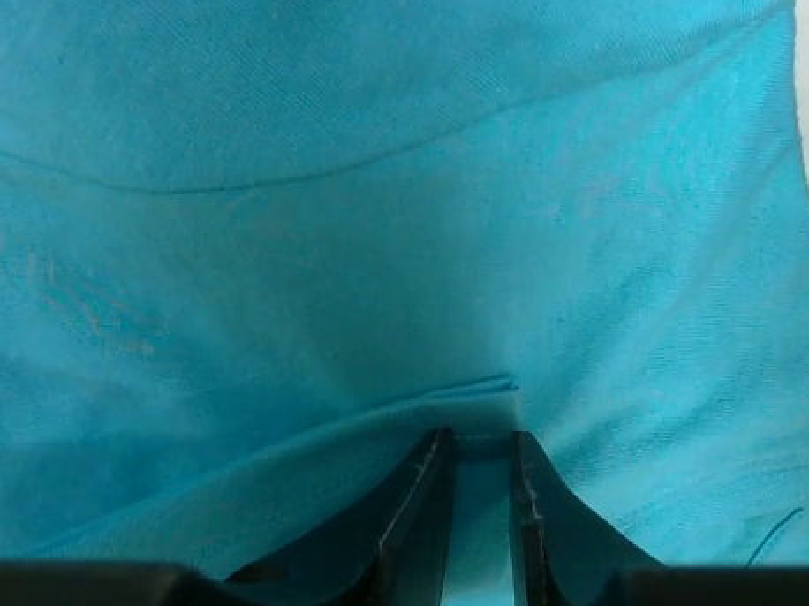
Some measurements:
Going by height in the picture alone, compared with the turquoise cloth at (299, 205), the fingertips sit lower.
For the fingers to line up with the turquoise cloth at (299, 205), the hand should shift 0.029 m to the left.
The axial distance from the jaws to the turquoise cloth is 0.012 m.
